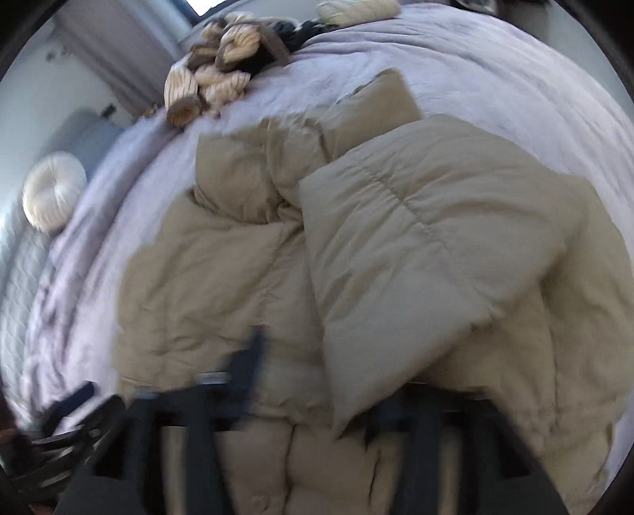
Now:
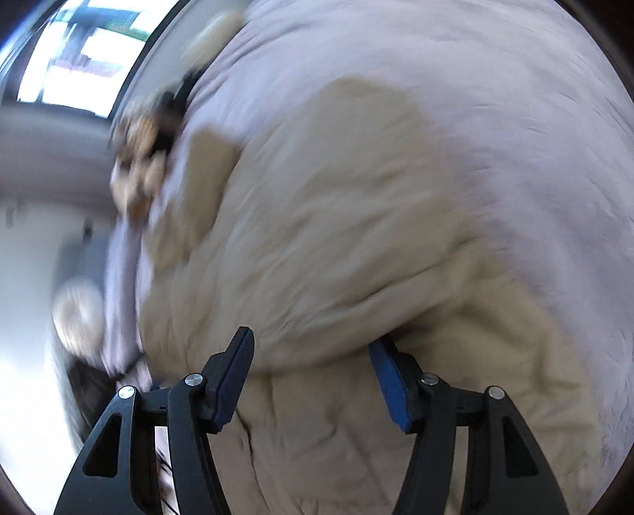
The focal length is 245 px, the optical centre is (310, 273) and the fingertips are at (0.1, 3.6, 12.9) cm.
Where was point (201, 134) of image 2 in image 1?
[396, 75]
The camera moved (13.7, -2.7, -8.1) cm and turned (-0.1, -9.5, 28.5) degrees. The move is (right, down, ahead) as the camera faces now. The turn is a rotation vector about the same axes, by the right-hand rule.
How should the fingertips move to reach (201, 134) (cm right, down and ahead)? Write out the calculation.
Same point in image 1: (396, 75)
Lens distortion: too large to triangulate
Estimated depth ≈ 22.8 cm
Right of the camera ≈ -12.6 cm
Down from the camera ≈ -16.1 cm
From the fingertips = (right, down, depth) - fingertips = (-12.6, -16.1, 22.8) - (0.1, 3.6, 12.9) = (-12.7, -19.7, 9.9) cm
Is that point where the fingertips would close? no
